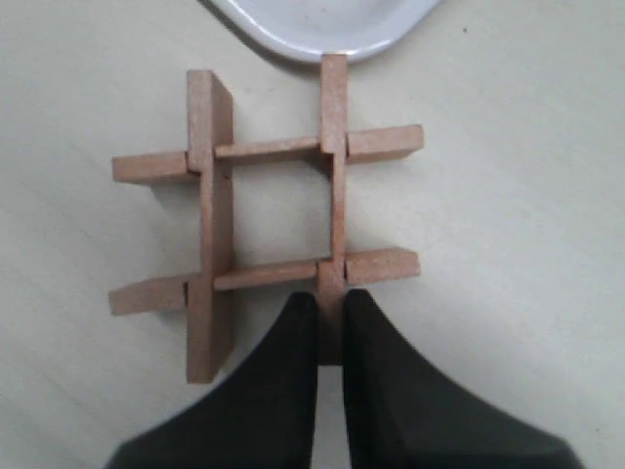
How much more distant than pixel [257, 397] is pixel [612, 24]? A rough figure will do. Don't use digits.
Seven centimetres

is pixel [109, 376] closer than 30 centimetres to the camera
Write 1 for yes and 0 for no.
1

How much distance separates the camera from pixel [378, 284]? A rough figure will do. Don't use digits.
Fourteen centimetres

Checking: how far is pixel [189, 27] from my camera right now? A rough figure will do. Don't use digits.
Fourteen centimetres

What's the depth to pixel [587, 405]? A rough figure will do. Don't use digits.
Fourteen centimetres

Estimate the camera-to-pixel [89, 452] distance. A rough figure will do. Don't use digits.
Fourteen centimetres

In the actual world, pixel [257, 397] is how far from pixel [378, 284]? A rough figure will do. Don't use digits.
Eight centimetres

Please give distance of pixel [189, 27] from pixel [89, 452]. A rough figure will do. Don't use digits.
Thirteen centimetres

